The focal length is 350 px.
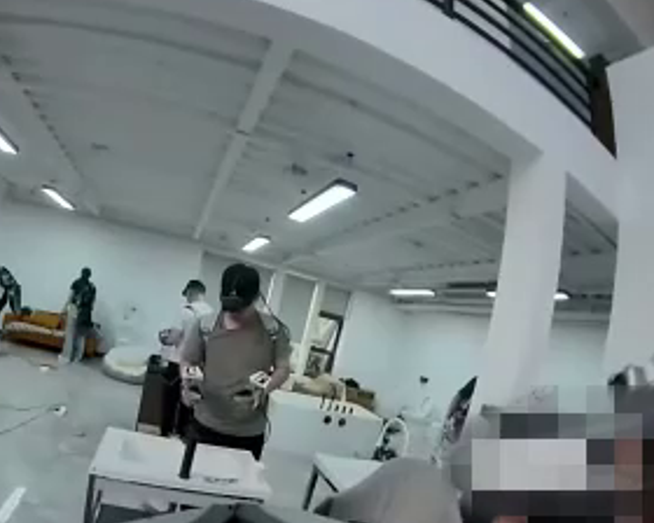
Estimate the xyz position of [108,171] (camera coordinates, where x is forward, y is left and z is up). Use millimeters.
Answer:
(4014, 2739, 1284)

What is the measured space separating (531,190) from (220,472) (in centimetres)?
216.8

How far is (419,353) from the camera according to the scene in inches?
221.20

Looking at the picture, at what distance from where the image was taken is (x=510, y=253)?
199.7 centimetres

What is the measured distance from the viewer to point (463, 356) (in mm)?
5801

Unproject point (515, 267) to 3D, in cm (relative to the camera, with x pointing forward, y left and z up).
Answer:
(194.1, -104.0, -0.6)

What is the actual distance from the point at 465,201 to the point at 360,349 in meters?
2.86

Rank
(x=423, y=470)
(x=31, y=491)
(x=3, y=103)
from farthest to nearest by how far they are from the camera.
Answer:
(x=3, y=103), (x=31, y=491), (x=423, y=470)

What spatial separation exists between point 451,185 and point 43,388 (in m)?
4.89

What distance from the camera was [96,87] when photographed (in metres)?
2.32

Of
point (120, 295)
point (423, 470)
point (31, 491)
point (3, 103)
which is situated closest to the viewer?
point (423, 470)

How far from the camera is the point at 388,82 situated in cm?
172.5

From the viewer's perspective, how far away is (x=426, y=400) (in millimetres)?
5456

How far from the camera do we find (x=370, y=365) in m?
5.29

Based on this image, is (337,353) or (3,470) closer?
(3,470)

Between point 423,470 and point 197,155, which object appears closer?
point 423,470

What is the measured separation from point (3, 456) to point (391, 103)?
12.056 feet

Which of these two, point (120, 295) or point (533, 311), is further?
point (120, 295)

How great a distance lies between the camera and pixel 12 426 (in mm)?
2024

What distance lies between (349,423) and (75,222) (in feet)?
16.40

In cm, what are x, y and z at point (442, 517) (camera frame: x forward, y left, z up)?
(97.4, -42.2, -80.3)

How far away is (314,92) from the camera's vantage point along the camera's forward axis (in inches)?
91.15

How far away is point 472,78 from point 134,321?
200.80 inches
